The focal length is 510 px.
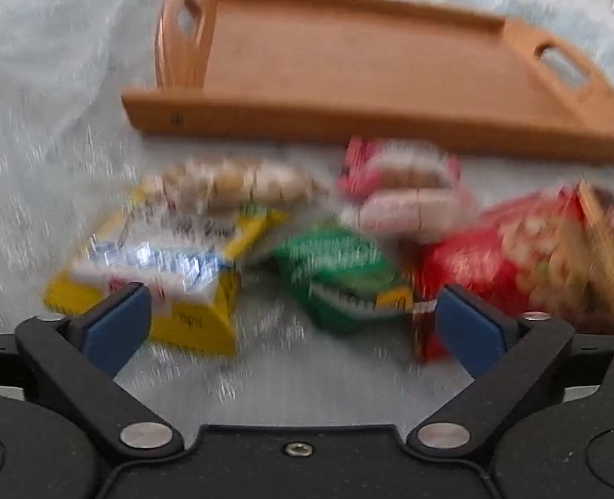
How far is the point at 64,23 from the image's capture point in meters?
0.346

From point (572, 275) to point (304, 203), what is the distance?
122mm

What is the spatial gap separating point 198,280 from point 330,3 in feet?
1.224

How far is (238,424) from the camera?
6.12 inches

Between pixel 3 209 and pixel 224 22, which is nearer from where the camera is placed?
pixel 3 209

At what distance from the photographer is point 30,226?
0.197 m

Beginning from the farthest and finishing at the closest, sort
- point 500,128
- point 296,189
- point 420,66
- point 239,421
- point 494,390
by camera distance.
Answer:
point 420,66 → point 500,128 → point 296,189 → point 239,421 → point 494,390

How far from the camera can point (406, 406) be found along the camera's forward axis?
16.7 centimetres

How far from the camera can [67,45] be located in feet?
1.048

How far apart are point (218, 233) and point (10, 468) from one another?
0.145 metres

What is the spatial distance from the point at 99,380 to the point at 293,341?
10.8 centimetres

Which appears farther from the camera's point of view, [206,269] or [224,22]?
[224,22]

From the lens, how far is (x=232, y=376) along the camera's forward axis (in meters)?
0.168

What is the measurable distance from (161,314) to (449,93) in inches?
10.62

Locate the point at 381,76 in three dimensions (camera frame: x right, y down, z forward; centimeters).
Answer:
(5.4, -12.3, 34.7)

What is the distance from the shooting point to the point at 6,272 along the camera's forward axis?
17.7 cm

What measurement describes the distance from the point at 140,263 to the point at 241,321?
0.140 feet

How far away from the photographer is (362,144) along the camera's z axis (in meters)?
0.265

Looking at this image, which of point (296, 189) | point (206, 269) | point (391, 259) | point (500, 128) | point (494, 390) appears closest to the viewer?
point (494, 390)

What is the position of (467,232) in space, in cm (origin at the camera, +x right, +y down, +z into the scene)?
(6.5, -0.6, 19.8)

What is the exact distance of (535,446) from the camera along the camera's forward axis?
2.33 inches

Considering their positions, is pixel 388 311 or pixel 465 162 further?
pixel 465 162

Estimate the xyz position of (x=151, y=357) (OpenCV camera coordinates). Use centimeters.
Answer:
(-5.3, 3.8, 16.8)
